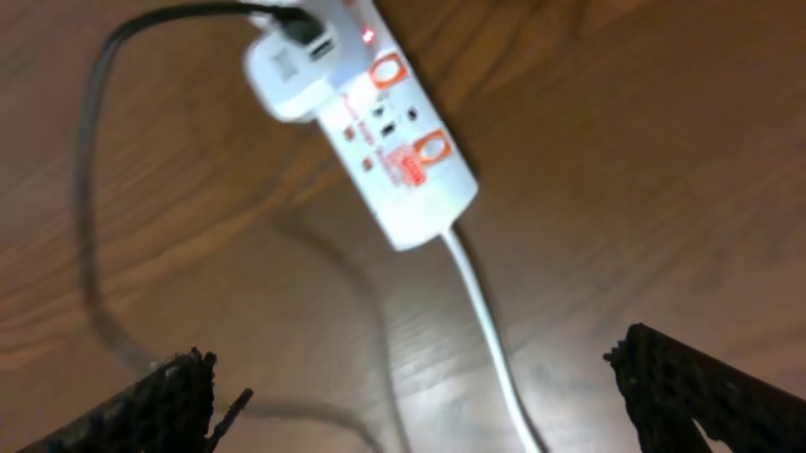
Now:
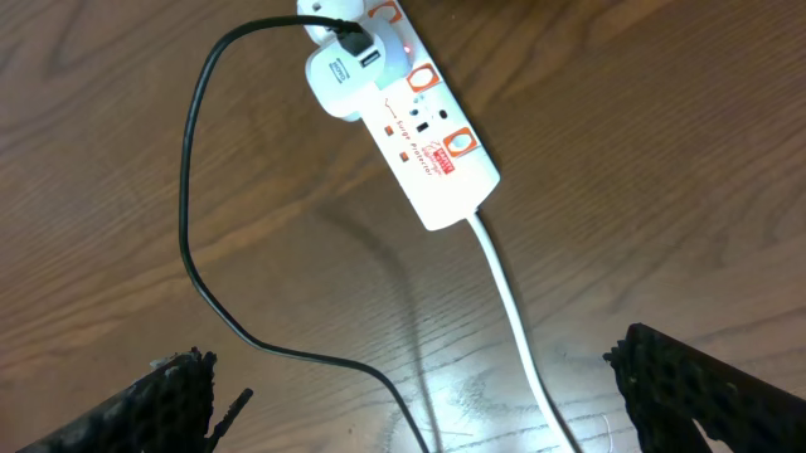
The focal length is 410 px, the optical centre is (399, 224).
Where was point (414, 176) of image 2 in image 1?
[380, 188]
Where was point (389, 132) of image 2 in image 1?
[349, 136]
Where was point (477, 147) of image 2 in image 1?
[452, 154]
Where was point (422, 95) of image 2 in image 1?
[386, 92]
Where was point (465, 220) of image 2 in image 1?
[439, 236]
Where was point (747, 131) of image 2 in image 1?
[758, 137]
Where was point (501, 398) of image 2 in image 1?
[479, 423]
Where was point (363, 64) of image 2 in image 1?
[314, 57]
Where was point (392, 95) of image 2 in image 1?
[351, 91]
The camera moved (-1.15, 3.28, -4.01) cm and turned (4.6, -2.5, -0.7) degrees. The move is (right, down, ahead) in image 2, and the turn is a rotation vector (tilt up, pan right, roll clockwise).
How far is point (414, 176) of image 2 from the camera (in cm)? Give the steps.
Same point in image 1: (380, 188)
Lens distortion: small
Corrected for the turn = (380, 188) rotated by (-4.6, 2.5, 0.7) degrees = (398, 221)
Parallax in y = 221 − 176 = 45 px
Pixels from centre = 221 − 224 = -3 px
Depth = (focal length × move down − pixels from centre × move ahead) / parallax = (410 × 3.28 − (-3) × (-4.01)) / 45 = (1344.8 − 12.03) / 45 = 1332.77 / 45 = 29.6 cm
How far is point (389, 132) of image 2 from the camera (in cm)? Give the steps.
Same point in image 1: (349, 136)
Lens distortion: small
Corrected for the turn = (349, 136) rotated by (-4.6, 2.5, 0.7) degrees = (369, 170)
Parallax in y = 170 − 132 = 38 px
Pixels from centre = 170 − 224 = -54 px
Depth = (focal length × move down − pixels from centre × move ahead) / parallax = (410 × 3.28 − (-54) × (-4.01)) / 38 = (1344.8 − 216.54) / 38 = 1128.26 / 38 = 29.7 cm
